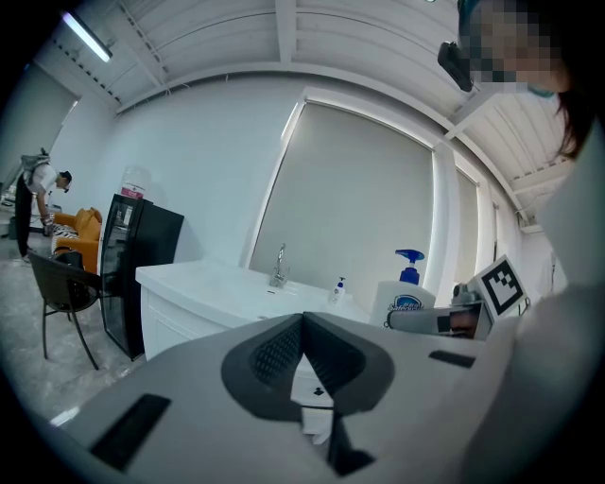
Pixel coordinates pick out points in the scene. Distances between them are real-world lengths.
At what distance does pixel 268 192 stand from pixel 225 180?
33.9cm

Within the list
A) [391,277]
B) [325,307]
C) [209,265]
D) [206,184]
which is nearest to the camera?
[325,307]

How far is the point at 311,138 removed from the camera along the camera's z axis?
1146 mm

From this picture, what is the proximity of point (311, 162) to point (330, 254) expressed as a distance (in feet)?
2.627

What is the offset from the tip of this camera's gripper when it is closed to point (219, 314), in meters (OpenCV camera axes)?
(-0.269, 0.175, 0.277)

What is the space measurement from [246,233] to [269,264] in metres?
0.302

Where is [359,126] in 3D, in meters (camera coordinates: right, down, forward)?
(0.599, -1.218, 1.185)

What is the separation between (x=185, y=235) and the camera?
87.2cm

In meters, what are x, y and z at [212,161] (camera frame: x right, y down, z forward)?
(-0.704, -0.638, 0.916)

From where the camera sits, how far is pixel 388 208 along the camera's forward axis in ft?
3.734

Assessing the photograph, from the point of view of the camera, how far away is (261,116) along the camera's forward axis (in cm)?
95.5

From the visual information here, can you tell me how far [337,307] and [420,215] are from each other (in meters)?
1.227

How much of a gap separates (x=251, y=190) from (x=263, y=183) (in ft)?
0.295

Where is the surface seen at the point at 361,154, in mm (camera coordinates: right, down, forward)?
(556, -829, 1158)

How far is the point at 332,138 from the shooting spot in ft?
3.792

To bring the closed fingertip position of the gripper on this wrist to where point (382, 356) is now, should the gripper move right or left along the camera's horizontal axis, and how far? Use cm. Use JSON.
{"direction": "right", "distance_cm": 2.6}

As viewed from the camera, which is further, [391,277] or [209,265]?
[391,277]

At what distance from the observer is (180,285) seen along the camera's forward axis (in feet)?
1.415

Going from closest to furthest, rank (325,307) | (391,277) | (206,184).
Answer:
(325,307) → (206,184) → (391,277)

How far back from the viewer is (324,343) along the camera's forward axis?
0.075 metres

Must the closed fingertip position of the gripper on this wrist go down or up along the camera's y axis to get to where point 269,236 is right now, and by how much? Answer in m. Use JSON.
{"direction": "up", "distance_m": 0.097}

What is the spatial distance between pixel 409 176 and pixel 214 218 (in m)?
1.808

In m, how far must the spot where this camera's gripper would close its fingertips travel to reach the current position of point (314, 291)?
0.820

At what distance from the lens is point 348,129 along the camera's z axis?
3.852 ft

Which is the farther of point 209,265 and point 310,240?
point 310,240

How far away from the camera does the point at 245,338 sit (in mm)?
64

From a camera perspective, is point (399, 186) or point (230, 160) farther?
point (399, 186)
